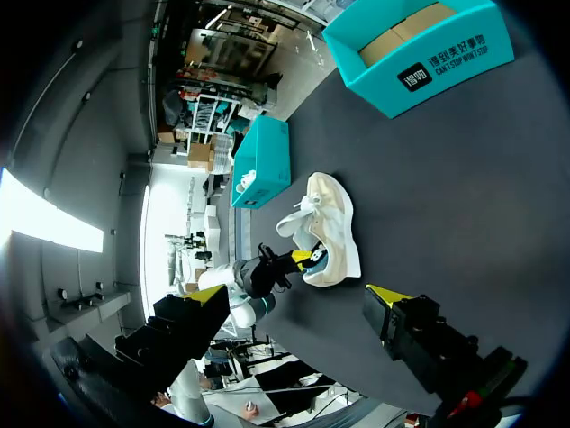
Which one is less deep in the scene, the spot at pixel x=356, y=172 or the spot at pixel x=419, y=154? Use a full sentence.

For the spot at pixel x=356, y=172 versus the spot at pixel x=419, y=154, closer to the camera is the spot at pixel x=419, y=154.

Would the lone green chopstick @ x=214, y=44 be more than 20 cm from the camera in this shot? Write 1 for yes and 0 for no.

The camera can't see the lone green chopstick from here.

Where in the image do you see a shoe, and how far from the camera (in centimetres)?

x=331, y=227, 38.9 cm

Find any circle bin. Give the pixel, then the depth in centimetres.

I can't find the circle bin in this picture.

